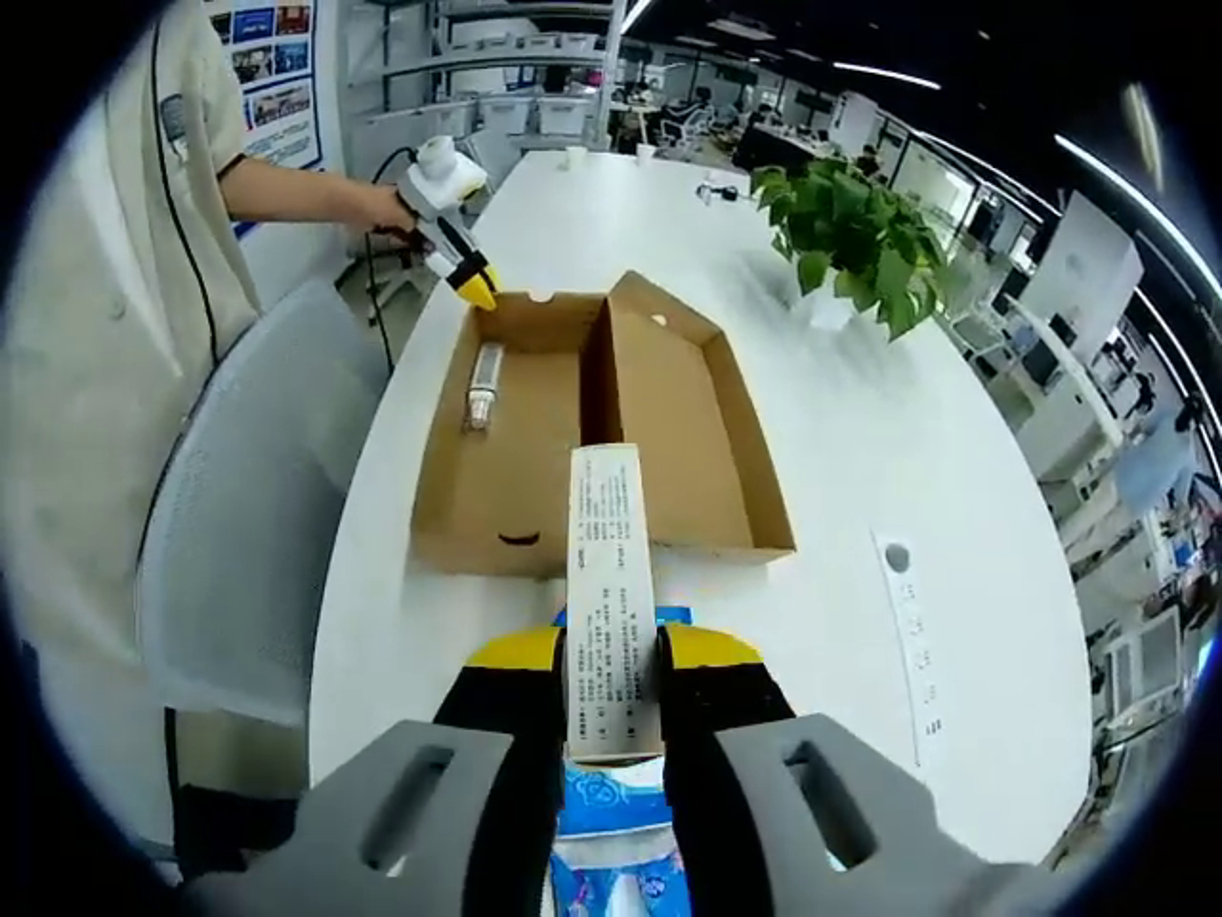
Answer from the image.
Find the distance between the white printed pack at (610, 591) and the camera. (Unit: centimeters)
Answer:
12.1 centimeters
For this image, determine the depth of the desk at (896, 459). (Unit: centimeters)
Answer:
46.0 centimeters
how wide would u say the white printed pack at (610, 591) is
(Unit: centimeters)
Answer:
2.7 centimeters
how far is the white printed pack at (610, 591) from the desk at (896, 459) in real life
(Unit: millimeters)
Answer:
521 millimeters
